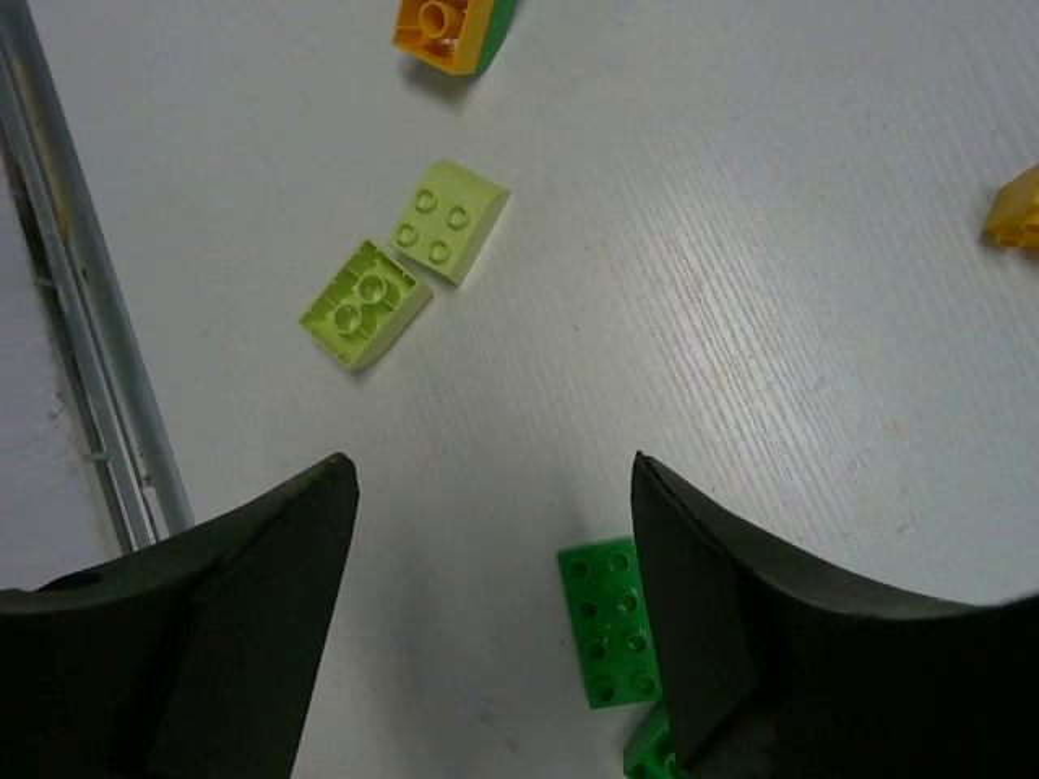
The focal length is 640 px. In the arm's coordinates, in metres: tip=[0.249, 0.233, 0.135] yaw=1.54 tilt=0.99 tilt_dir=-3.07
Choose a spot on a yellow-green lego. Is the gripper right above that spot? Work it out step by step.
Yellow-green lego: at (374, 299)
Going straight down, the gripper lands at: (546, 466)
Error right in the image ≈ -0.074 m
Error up in the image ≈ 0.072 m
Image right, in the arm's axes = (cos(yaw), sin(yaw)) = (cos(1.54), sin(1.54)) = (0.031, 1.000)
Image up, in the arm's axes = (-sin(yaw), cos(yaw)) = (-1.000, 0.031)
Move = error right · image right + error up · image up = -0.074 · (0.031, 1.000) + 0.072 · (-1.000, 0.031) = (-0.074, -0.072) m
Target = tip + move = (0.249, 0.233) + (-0.074, -0.072) = (0.175, 0.161) m
Length of the move = √((-0.074)² + (-0.072)²) = 0.103 m
Lined up (within 0.02 m)? 0.103 ≥ 0.02, so no
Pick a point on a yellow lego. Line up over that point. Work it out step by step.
Yellow lego: at (1012, 226)
Going straight down, the gripper lands at: (546, 466)
Error right in the image ≈ 0.175 m
Error up in the image ≈ 0.091 m
Image right, in the arm's axes = (cos(yaw), sin(yaw)) = (cos(1.54), sin(1.54)) = (0.031, 1.000)
Image up, in the arm's axes = (-sin(yaw), cos(yaw)) = (-1.000, 0.031)
Move = error right · image right + error up · image up = 0.175 · (0.031, 1.000) + 0.091 · (-1.000, 0.031) = (-0.086, 0.178) m
Target = tip + move = (0.249, 0.233) + (-0.086, 0.178) = (0.163, 0.411) m
Length of the move = √((-0.086)² + 0.178²) = 0.198 m
Lined up before the move (within 0.02 m)? 0.198 ≥ 0.02, so no
